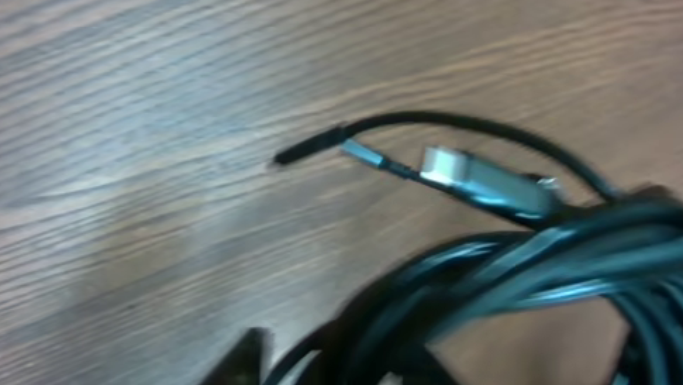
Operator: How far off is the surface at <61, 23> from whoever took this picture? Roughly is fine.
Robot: 29 centimetres
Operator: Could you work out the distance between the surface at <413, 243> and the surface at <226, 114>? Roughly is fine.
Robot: 18 centimetres
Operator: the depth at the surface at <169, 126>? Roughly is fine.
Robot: 31 centimetres
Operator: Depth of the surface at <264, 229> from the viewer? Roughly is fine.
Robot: 33 centimetres
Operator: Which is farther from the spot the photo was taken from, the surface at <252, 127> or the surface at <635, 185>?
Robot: the surface at <635, 185>
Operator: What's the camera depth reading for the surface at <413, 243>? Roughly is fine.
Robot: 38 centimetres
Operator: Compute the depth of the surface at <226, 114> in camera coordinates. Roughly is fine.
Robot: 32 centimetres
